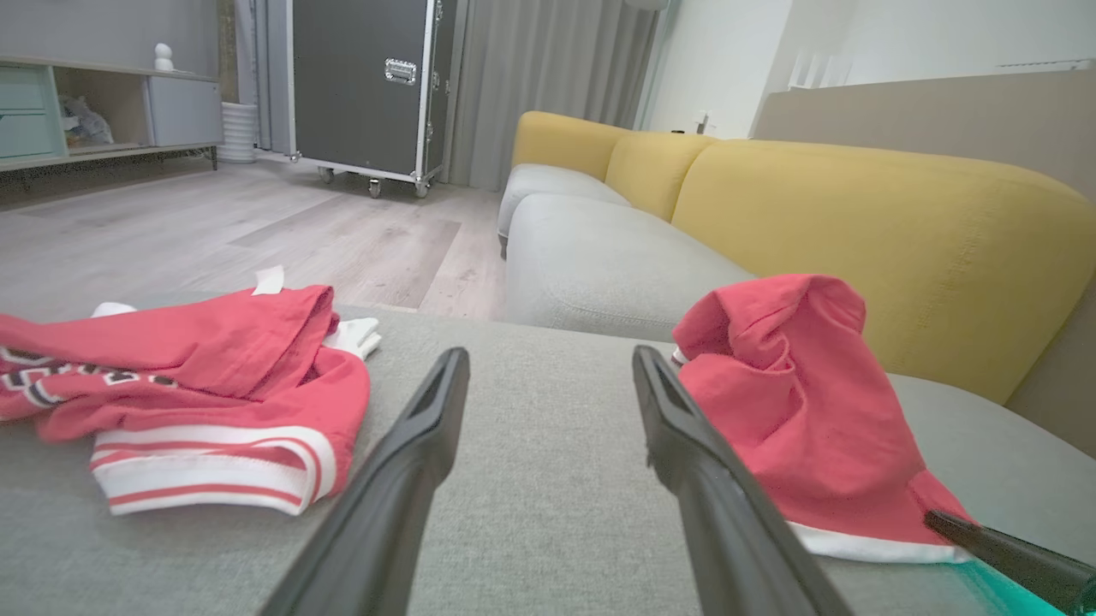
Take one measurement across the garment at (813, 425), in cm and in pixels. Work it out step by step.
Real span: about 17.9 cm
Endpoints: (744, 282), (878, 561)
Span in pixels = sqrt((878 - 744)^2 + (561 - 282)^2) = 310 px
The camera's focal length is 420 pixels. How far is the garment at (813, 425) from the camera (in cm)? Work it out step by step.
Distance = focal length * real span / span in pixels = 420 * 17.9 / 310 = 24.3 cm
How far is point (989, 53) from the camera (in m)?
1.097
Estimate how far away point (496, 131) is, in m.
3.361
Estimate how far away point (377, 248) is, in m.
1.684
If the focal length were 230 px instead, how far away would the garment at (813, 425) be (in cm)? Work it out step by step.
Distance = focal length * real span / span in pixels = 230 * 17.9 / 310 = 13.3 cm
